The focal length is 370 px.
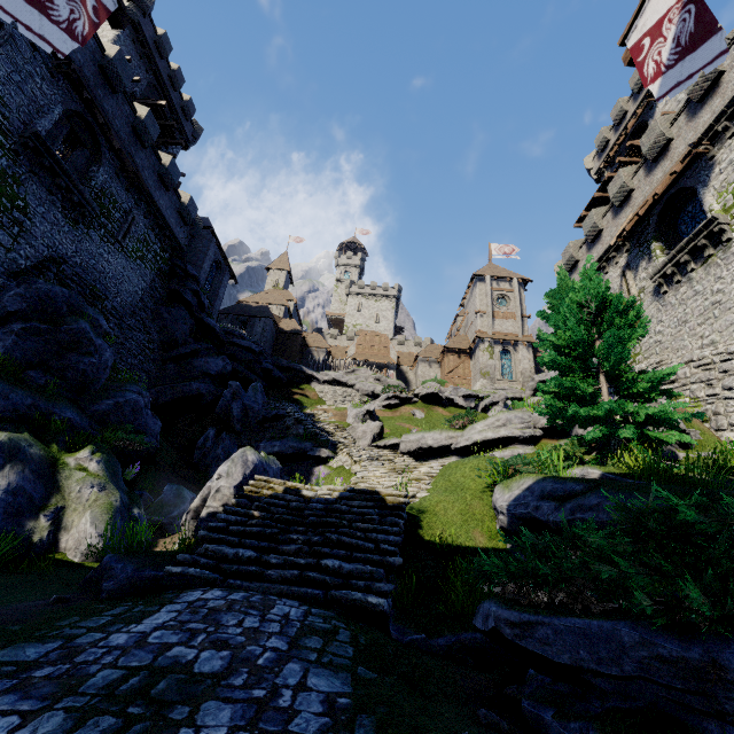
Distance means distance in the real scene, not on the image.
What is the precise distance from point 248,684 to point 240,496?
5.72 metres

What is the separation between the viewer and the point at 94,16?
628 centimetres

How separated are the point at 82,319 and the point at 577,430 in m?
21.1

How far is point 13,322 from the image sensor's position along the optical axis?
45.2 feet

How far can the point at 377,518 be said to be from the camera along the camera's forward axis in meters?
7.83

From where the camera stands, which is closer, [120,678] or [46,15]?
[120,678]

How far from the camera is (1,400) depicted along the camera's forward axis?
10.5 metres

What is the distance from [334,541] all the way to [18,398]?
10956mm

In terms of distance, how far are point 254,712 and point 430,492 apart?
9.65 metres

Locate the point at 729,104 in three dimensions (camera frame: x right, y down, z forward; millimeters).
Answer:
(15810, -11414, 15984)

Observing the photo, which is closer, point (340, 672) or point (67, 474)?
point (340, 672)

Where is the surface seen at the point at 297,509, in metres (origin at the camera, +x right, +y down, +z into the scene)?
(-1.58, 3.25, 8.34)

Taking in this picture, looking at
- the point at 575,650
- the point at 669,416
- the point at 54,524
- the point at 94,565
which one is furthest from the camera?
the point at 669,416

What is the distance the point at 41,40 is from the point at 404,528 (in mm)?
10841

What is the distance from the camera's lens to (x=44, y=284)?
14.8m

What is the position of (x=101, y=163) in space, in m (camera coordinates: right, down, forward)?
(-14.32, -10.98, 19.80)

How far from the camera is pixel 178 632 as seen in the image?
387 cm

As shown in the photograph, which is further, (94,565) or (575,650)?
(94,565)

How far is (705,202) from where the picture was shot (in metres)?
16.9

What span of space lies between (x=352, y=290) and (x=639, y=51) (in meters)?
71.1

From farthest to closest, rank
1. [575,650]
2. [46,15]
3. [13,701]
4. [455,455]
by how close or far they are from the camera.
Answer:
1. [455,455]
2. [46,15]
3. [575,650]
4. [13,701]

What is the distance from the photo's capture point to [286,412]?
22109 millimetres

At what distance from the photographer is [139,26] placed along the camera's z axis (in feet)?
94.4
